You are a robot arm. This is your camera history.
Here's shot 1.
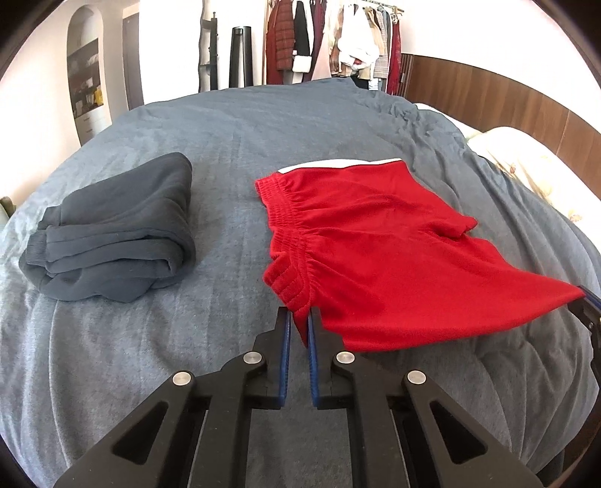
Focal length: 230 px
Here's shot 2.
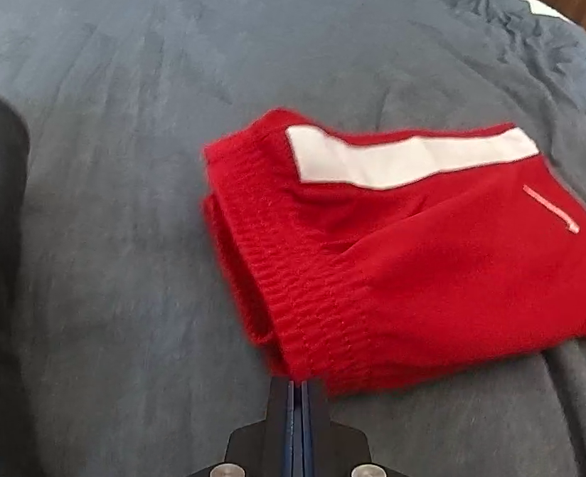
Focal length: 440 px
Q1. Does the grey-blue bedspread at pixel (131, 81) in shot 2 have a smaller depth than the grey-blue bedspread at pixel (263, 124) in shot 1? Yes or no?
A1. yes

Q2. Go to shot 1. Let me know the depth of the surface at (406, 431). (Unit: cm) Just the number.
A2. 5.0

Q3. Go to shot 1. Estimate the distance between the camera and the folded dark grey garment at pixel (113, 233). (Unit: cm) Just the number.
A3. 15.6

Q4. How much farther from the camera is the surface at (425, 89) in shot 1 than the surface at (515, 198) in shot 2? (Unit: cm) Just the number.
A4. 80.3

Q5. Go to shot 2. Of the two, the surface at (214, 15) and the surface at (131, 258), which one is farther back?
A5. surface at (214, 15)

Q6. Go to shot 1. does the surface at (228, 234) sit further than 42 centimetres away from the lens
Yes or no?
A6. no

